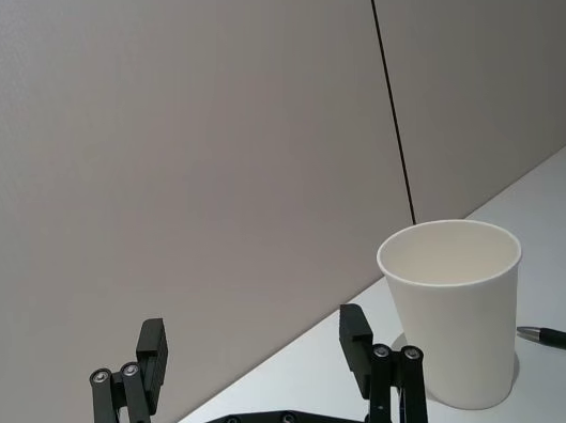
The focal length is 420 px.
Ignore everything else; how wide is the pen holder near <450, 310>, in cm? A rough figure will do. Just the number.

7

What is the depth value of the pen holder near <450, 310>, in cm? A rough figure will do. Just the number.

26

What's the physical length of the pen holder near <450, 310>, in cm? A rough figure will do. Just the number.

13

